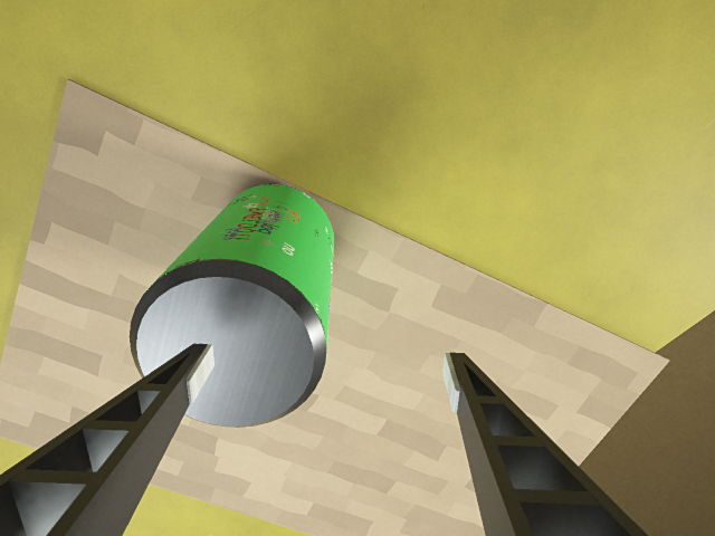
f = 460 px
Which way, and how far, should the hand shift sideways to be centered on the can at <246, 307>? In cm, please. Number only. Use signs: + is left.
2.7
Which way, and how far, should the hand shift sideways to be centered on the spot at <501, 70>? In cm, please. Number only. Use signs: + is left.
-7.9
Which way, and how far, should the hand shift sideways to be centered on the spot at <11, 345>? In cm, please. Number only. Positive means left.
21.1
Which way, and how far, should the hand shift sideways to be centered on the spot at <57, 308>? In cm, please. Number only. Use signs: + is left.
17.7
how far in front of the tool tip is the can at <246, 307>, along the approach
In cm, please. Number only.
1.1
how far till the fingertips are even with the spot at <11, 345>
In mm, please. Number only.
126
